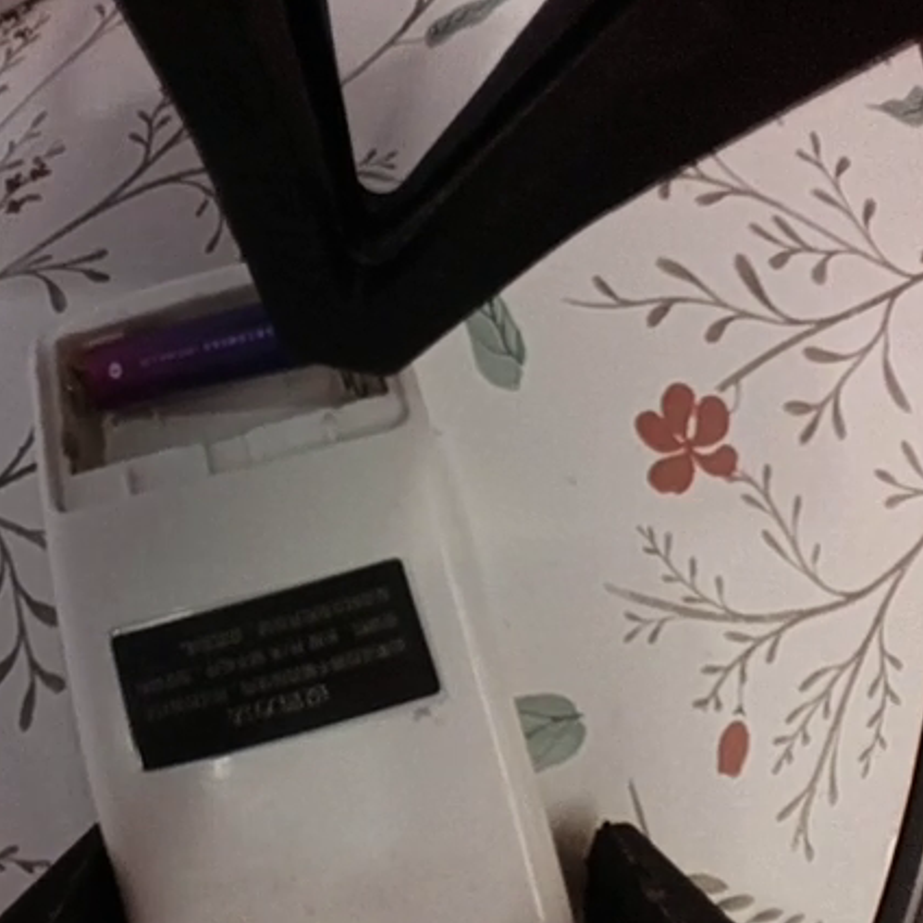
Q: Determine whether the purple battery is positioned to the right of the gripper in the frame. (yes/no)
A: no
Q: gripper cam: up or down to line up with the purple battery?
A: That's a move up.
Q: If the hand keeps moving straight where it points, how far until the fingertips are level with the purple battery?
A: 3.6 centimetres or so.
